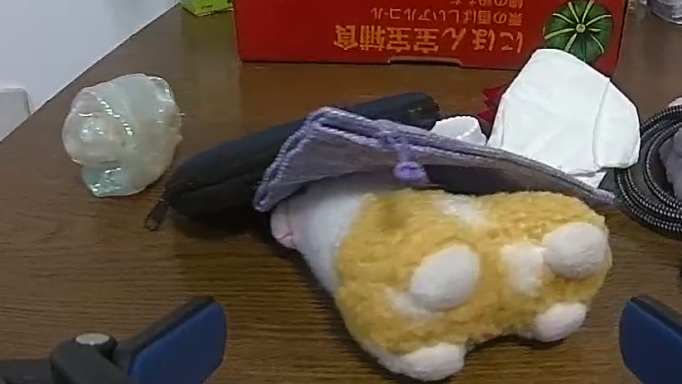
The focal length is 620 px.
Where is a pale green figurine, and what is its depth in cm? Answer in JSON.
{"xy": [121, 136], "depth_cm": 29.9}
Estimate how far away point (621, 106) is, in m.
0.34
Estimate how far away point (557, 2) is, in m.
0.48
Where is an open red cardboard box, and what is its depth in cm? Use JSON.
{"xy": [428, 20], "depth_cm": 49.3}
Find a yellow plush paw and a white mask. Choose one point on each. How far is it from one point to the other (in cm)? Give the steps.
Yellow plush paw: at (469, 269), depth ≈ 19.3 cm
White mask: at (573, 115), depth ≈ 33.3 cm
Offset in the image plane ≈ 8.8 cm
Depth offset = 33.3 − 19.3 = 14.0 cm
Total distance = √(offset in the image plane² + depth offset²) = √(8.8² + 14.0²) = 16.5 cm
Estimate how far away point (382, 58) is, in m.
0.51
